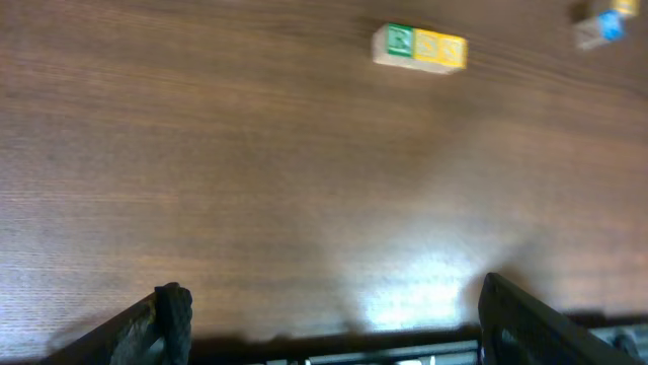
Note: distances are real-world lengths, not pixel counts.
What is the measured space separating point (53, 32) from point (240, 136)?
17.2cm

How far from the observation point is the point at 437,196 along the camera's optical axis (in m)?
0.382

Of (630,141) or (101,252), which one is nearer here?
(101,252)

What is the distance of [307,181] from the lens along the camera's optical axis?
1.109ft

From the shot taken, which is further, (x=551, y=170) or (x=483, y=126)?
(x=551, y=170)

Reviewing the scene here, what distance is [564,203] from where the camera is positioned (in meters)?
0.438

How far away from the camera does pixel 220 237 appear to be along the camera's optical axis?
1.040 feet

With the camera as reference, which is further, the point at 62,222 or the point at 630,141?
the point at 630,141

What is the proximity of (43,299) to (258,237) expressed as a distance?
0.188 meters

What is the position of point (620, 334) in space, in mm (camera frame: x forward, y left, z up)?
(444, -402, -205)

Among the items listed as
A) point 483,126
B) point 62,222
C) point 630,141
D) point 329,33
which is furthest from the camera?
point 630,141

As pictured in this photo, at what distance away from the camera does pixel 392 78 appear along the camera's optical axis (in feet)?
1.173

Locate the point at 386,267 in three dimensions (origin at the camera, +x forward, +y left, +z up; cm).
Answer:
(36.9, -6.9, -9.4)

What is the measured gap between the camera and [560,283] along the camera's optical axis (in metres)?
0.444

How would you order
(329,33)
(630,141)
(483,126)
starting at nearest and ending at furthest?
(329,33)
(483,126)
(630,141)

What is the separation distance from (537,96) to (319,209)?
1.038ft

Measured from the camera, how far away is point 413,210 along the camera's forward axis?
0.374 m

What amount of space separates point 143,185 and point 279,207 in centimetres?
12.6

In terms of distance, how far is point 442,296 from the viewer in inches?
15.44

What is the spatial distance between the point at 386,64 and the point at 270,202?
0.628 ft

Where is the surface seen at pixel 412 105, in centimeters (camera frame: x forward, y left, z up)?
(36.6, -9.8, 8.6)

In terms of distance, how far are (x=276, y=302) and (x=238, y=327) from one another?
4.4 centimetres

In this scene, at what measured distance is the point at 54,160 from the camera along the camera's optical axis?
0.905 ft
